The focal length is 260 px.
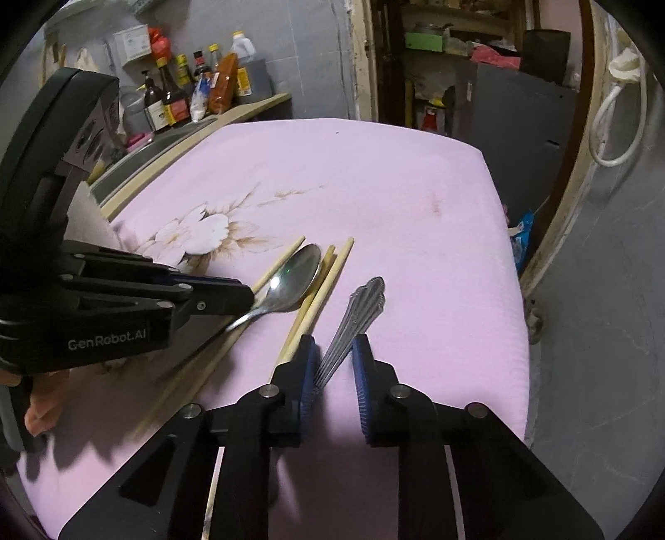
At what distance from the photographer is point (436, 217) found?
0.603 ft

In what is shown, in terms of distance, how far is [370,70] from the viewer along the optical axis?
21.08 inches

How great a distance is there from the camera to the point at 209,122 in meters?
0.51

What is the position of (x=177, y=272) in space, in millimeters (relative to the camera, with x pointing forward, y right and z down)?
(134, -92, -3)

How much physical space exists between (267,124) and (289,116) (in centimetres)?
41.4

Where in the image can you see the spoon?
(297, 276)

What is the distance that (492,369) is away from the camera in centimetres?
10.7

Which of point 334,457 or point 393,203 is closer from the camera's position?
point 334,457

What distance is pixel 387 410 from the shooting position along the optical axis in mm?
71

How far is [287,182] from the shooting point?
0.787 feet

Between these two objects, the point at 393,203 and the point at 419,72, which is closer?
the point at 393,203

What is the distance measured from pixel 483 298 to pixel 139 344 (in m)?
0.18

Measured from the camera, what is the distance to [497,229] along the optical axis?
0.567 ft

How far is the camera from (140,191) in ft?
1.08

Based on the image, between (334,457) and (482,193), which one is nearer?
(334,457)

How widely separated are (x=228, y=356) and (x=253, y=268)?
0.217 ft

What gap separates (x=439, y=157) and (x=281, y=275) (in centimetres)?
23.1

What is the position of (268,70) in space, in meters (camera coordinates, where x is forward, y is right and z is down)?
(0.580, -0.190, -0.638)
